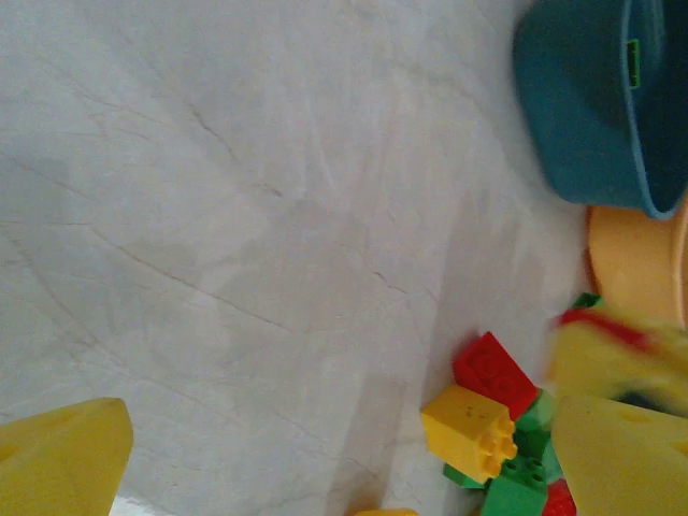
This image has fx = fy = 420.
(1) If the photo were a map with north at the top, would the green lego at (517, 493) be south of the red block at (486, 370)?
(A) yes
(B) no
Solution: (A) yes
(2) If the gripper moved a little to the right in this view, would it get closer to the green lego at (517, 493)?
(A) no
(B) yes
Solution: (B) yes
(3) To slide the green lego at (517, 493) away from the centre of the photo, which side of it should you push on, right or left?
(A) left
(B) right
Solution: (A) left
